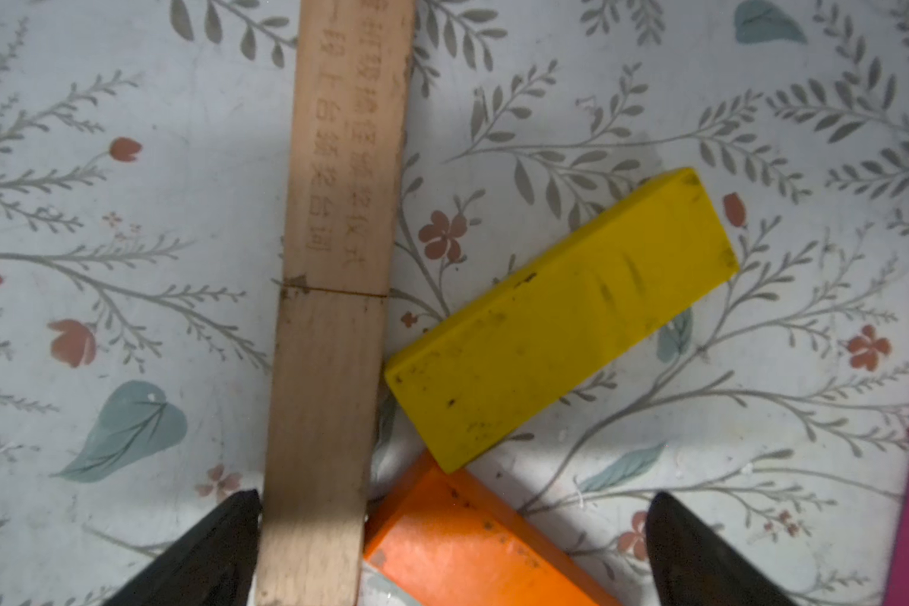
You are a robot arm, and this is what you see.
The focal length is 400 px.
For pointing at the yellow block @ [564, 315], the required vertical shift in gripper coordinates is up.
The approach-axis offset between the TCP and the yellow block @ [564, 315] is 2.4 cm.
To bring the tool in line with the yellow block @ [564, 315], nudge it right.
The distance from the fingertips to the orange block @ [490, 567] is 2.2 cm.
